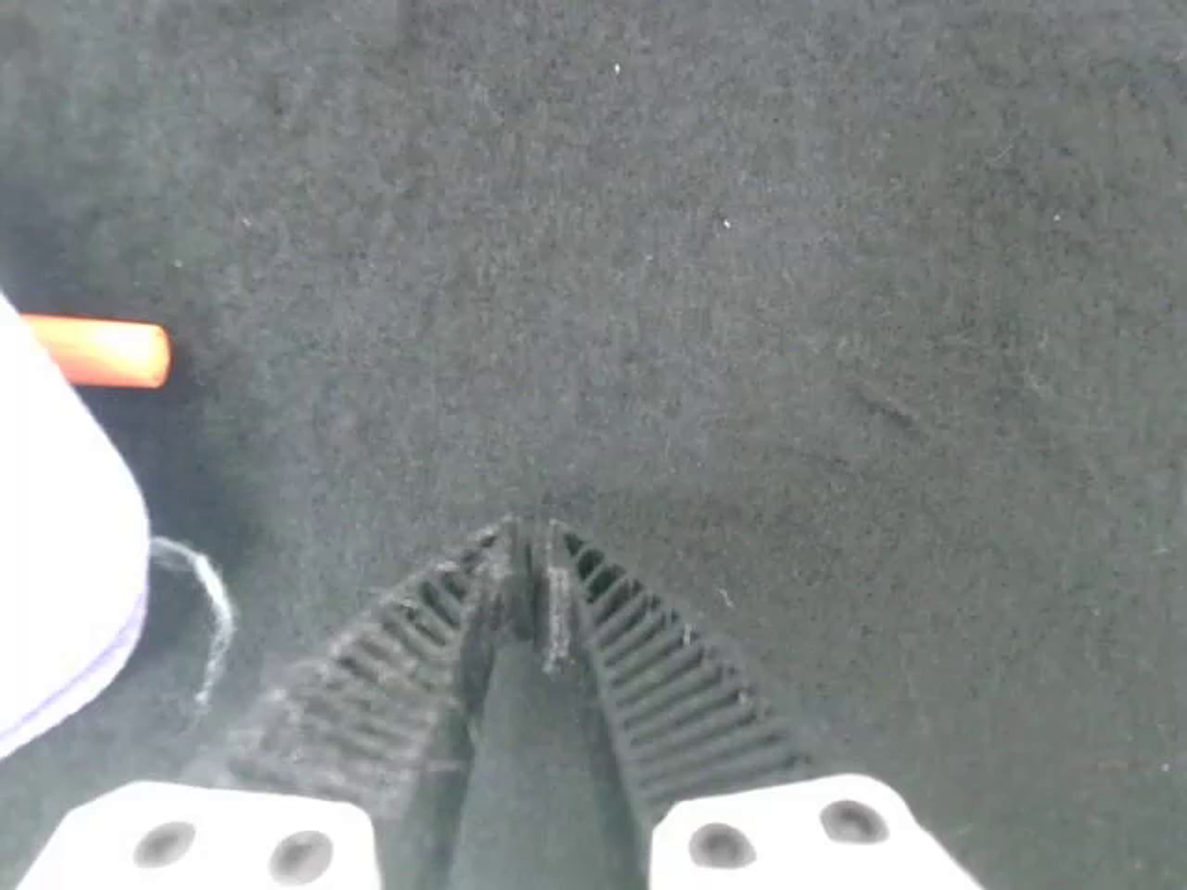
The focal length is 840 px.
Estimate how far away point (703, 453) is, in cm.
15.4
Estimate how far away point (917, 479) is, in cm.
15.8
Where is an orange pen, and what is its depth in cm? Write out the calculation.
Pixel: (97, 353)
Opposite edges: (93, 383), (98, 319)
Size in pixels = sqrt((98 - 93)^2 + (383 - 319)^2) = 64 px
Physical size ≈ 1.1 cm
Depth = focal length * physical size / size in pixels = 840 * 1.1 / 64 = 14.4 cm
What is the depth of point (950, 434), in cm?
15.9
